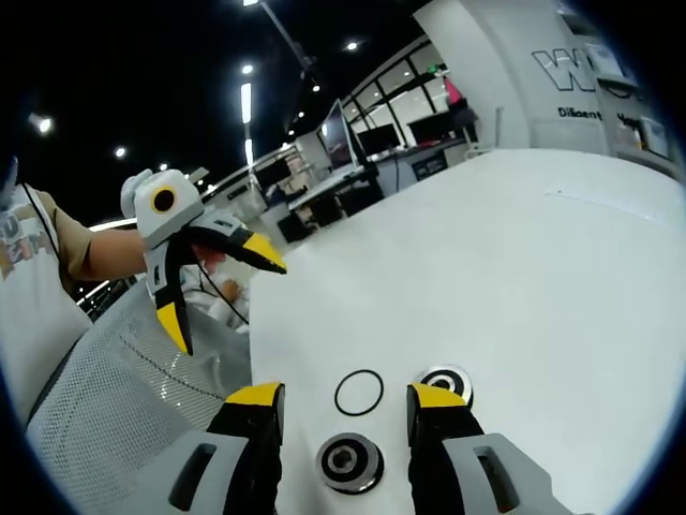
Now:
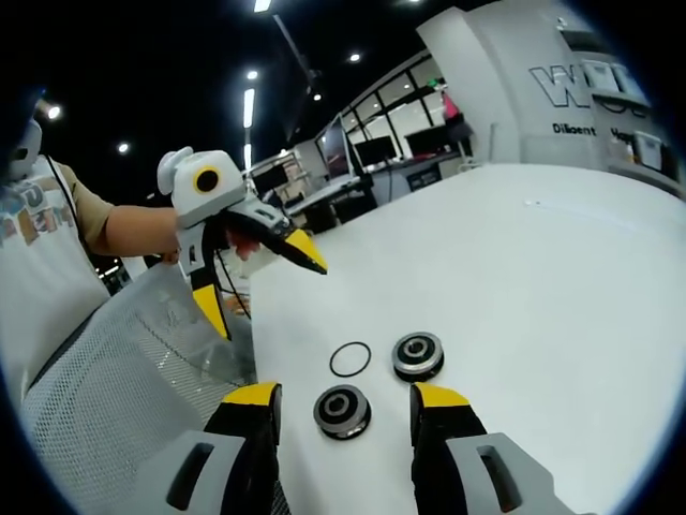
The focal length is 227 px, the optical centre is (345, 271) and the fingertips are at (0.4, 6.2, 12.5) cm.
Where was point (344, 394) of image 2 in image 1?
[351, 446]
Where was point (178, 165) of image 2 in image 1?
[137, 189]
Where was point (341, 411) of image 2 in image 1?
[348, 468]
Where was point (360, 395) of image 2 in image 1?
[370, 446]
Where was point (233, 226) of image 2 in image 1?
[197, 240]
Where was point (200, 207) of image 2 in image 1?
[162, 226]
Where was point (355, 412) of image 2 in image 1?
[365, 470]
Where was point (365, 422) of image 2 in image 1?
[378, 476]
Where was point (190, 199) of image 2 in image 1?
[151, 220]
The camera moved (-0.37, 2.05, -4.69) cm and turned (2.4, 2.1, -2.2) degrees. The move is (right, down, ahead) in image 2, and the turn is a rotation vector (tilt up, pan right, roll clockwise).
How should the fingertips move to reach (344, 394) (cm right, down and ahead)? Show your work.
Match in image 1: (351, 446)
Lens distortion: too large to triangulate
Depth by eye ≈ 15.4 cm
Right of the camera ≈ -0.1 cm
Down from the camera ≈ 9.3 cm
Offset = (right, down, depth) - fingertips = (-0.1, 9.3, 15.4) - (0.4, 6.2, 12.5) = (-0.5, 3.1, 2.9) cm
Is that point where the fingertips would close? no
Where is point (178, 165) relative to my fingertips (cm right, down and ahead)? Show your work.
Match in image 1: (137, 189)
Lens distortion: too large to triangulate
Depth by eye ≈ 16.3 cm
Right of the camera ≈ -16.8 cm
Down from the camera ≈ -10.7 cm
Offset = (right, down, depth) - fingertips = (-16.8, -10.7, 16.3) - (0.4, 6.2, 12.5) = (-17.2, -16.9, 3.8) cm
Is that point where the fingertips would close? no
